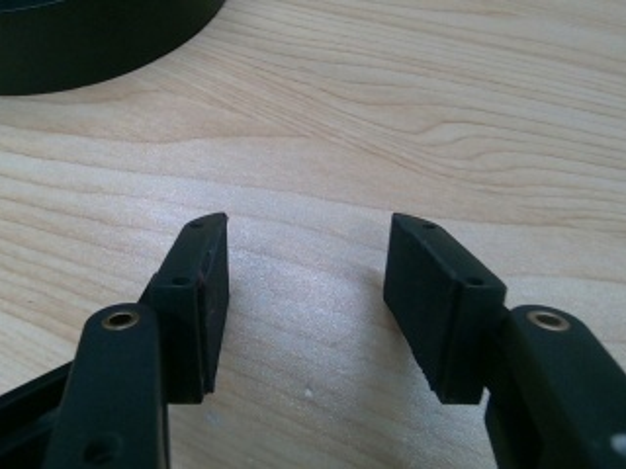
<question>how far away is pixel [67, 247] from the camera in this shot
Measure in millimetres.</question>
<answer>About 112 mm.</answer>
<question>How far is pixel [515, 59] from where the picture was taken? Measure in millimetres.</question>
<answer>The camera is 165 mm from pixel [515, 59].</answer>
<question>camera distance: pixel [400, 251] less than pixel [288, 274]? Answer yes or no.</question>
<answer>Yes</answer>
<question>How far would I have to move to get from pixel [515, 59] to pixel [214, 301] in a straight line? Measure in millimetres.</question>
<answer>Straight line: 150 mm.</answer>
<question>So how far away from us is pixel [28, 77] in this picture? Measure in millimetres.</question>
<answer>About 132 mm.</answer>
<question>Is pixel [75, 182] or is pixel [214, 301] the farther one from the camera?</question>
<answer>Looks like pixel [75, 182].</answer>
